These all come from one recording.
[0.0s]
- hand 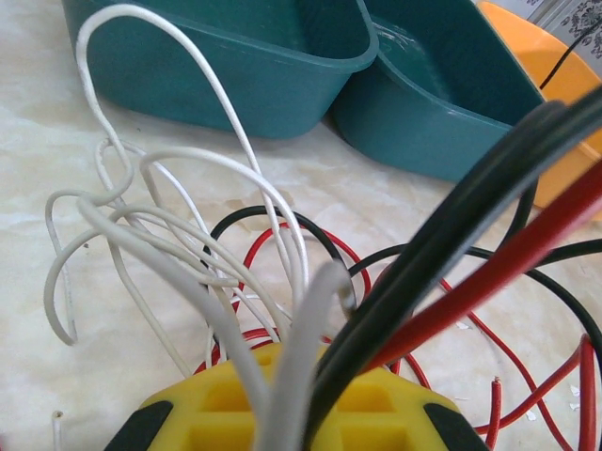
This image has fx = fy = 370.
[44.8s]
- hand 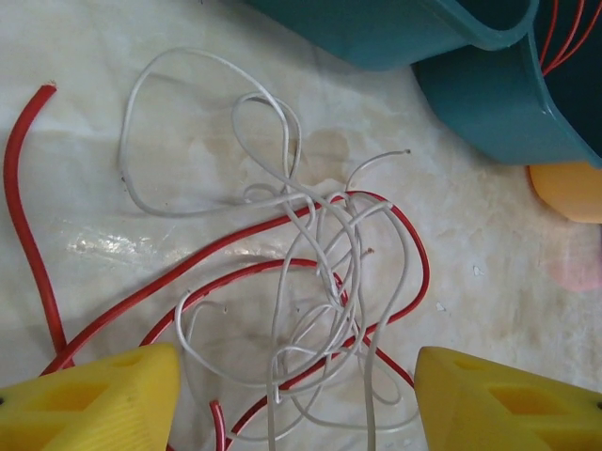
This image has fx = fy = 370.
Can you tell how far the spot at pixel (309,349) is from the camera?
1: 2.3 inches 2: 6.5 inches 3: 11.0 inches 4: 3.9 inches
2: 6.5 inches
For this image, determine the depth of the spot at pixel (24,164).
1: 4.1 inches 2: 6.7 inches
1: 4.1 inches
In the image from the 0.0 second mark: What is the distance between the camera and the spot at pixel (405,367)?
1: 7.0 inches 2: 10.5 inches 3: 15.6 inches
1: 7.0 inches
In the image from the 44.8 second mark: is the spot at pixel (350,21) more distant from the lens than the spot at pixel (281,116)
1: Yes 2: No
2: No
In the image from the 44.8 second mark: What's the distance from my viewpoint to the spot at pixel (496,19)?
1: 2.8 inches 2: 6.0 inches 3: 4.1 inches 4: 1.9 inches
2: 6.0 inches
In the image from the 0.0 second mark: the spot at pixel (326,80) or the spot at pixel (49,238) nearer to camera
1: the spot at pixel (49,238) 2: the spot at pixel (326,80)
1: the spot at pixel (49,238)
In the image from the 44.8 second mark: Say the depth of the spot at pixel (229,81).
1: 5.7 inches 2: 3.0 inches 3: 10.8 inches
1: 5.7 inches
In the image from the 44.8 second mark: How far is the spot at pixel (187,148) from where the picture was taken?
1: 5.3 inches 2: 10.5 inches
1: 5.3 inches
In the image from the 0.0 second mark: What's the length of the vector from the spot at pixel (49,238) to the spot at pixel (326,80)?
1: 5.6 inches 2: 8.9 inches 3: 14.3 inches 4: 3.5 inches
1: 5.6 inches
